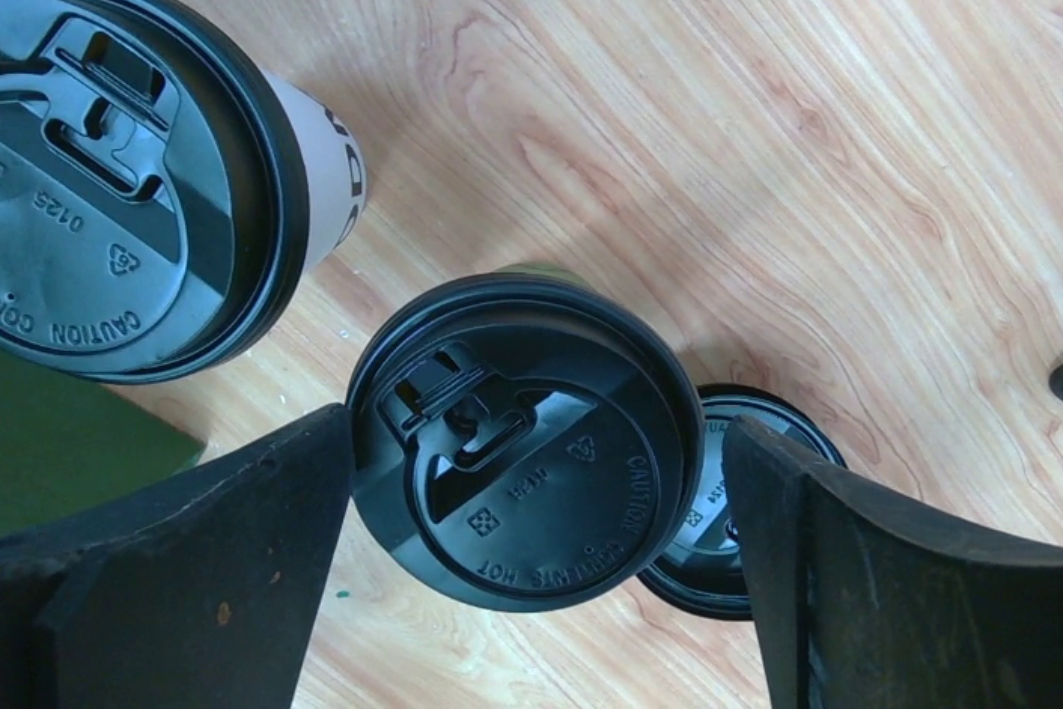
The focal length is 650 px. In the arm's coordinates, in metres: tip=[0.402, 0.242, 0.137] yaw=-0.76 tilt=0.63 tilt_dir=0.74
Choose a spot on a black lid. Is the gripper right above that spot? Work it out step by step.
Black lid: pixel (523, 399)
Going straight down, the gripper lands at: (536, 422)
Gap right in the picture ≈ -0.003 m
Gap up in the picture ≈ 0.007 m
Picture right, in the arm's axes = (cos(yaw), sin(yaw)) = (cos(-0.76), sin(-0.76)) = (0.725, -0.689)
Picture up, in the arm's axes = (-sin(yaw), cos(yaw)) = (0.689, 0.725)
Move = gap right × picture right + gap up × picture up = -0.003 × (0.725, -0.689) + 0.007 × (0.689, 0.725) = (0.003, 0.007) m
Target = tip + move = (0.402, 0.242) + (0.003, 0.007) = (0.405, 0.249) m
Length of the move = √(0.003² + 0.007²) = 0.008 m
Lined up (within 0.02 m)? 0.008 < 0.02, so yes
